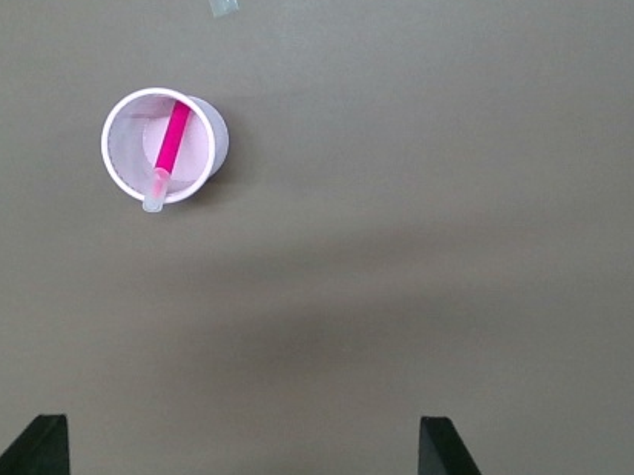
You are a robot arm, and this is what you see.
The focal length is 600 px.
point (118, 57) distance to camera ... 20.9 in.
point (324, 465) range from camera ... 24.3 in.
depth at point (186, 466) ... 24.3 in.
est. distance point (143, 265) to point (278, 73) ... 8.8 in.
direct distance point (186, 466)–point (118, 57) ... 16.3 in.
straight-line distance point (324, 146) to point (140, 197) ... 7.0 in.
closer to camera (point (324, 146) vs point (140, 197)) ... Point (140, 197).
